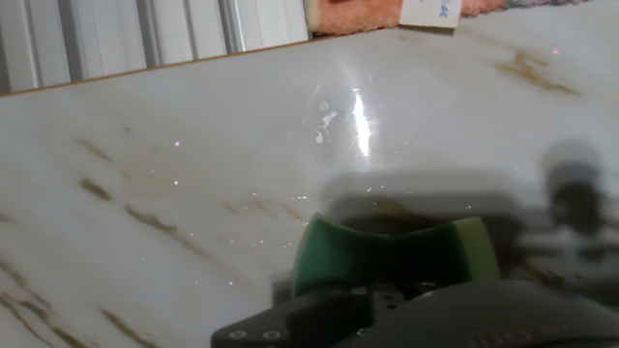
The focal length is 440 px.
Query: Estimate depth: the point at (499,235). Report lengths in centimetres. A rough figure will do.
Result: 22
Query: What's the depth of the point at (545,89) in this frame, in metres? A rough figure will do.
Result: 0.22
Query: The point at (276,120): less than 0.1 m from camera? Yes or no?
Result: no
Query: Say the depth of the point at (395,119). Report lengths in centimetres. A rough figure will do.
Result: 23
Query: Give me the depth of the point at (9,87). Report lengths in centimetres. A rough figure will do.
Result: 25
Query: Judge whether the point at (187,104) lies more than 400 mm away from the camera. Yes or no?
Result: no
